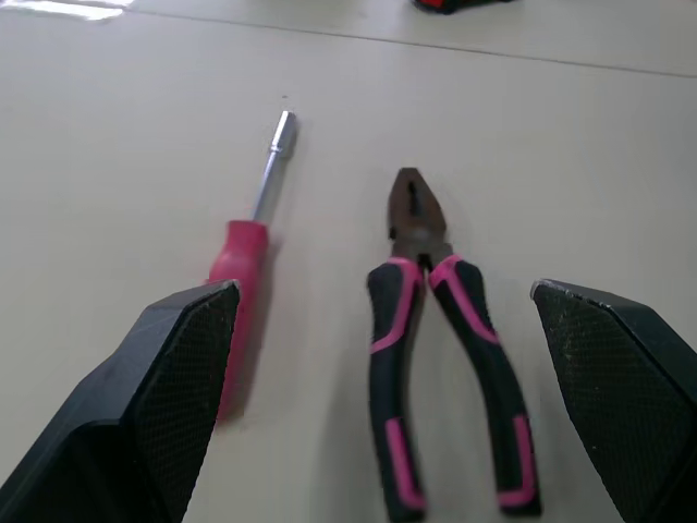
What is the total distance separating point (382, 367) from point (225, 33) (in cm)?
28.3

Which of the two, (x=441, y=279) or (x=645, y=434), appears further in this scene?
(x=441, y=279)

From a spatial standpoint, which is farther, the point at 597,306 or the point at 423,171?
the point at 423,171

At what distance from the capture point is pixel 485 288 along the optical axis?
0.191 m

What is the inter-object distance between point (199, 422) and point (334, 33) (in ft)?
1.047

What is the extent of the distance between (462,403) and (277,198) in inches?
5.03

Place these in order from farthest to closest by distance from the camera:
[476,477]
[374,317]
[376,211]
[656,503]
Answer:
[376,211] → [374,317] → [476,477] → [656,503]

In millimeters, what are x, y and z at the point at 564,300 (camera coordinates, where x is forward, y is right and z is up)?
(90, 46, -9)

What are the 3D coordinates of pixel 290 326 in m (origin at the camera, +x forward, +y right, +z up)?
(0.176, -0.023, -0.027)

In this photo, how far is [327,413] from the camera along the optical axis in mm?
155

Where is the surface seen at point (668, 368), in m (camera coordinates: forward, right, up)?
(0.061, 0.047, -0.016)

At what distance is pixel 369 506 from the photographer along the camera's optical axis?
13.8 cm

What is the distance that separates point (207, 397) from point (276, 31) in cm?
31.5

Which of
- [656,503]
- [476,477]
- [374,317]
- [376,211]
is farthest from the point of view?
[376,211]

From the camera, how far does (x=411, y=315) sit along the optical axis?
0.171 meters

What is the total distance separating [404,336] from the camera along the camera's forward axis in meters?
0.165

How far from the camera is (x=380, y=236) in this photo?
0.205 m

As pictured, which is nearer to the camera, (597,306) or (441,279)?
(597,306)

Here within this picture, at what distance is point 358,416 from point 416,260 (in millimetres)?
69

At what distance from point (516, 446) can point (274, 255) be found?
12.3cm

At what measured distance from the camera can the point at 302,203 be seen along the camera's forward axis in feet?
0.707

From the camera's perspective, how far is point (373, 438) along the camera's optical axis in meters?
0.150

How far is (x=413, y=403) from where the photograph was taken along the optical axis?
15.8cm
